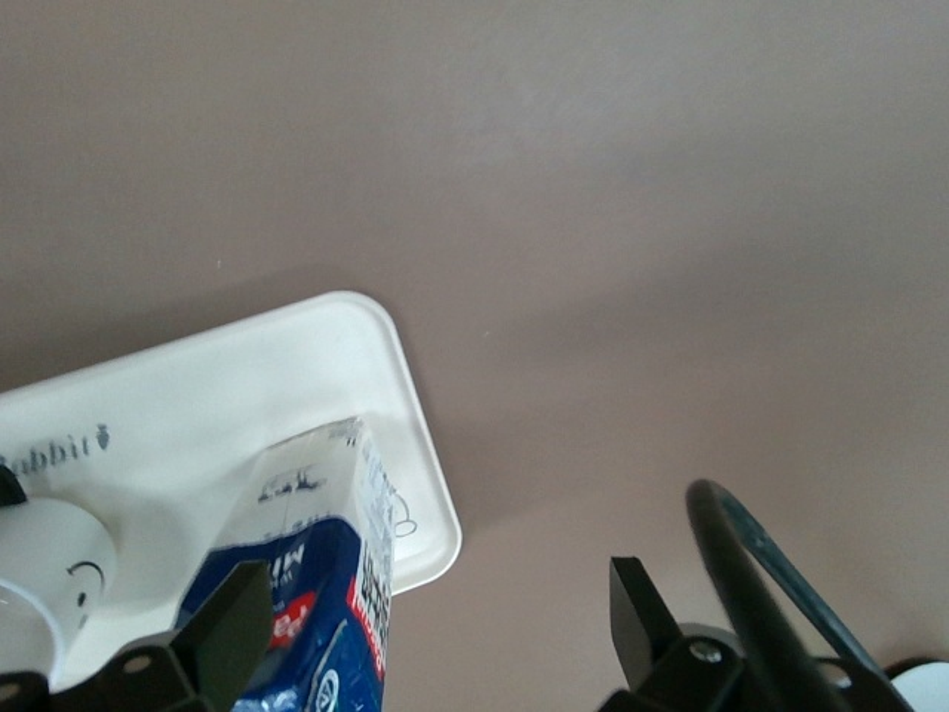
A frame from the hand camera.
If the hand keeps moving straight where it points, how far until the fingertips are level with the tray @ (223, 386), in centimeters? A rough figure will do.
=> 20
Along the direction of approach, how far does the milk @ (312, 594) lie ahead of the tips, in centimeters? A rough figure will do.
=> 3
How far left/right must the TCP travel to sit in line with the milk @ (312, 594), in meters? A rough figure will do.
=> 0.05 left
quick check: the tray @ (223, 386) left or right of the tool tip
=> left
